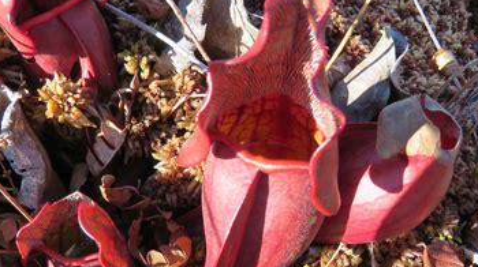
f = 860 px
please estimate depth for the curled dead leaf at (22,149)
Report lengths in cm. Number only.

37.0

please estimate depth for the point at (223,10)
Report lengths in cm. Number only.

38.9

please estimate depth for the dried brown leaf at (164,249)
Report lengths in cm. Number only.

35.6

please estimate depth for the point at (245,130)
Report lengths in cm. Number only.

34.9

please estimate depth for the point at (0,181)
Report lengths in cm. Number only.

38.6

